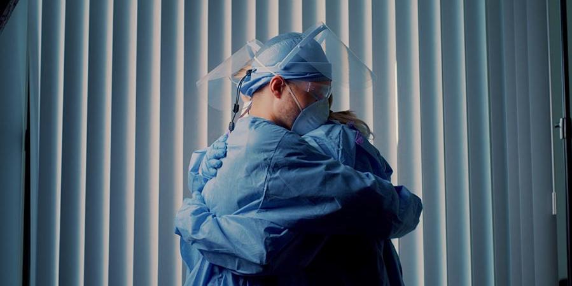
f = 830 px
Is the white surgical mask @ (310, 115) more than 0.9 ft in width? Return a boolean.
false
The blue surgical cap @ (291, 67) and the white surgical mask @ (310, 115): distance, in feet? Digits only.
0.4
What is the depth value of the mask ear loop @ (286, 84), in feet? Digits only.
6.5
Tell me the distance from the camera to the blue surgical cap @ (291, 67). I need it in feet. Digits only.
6.5
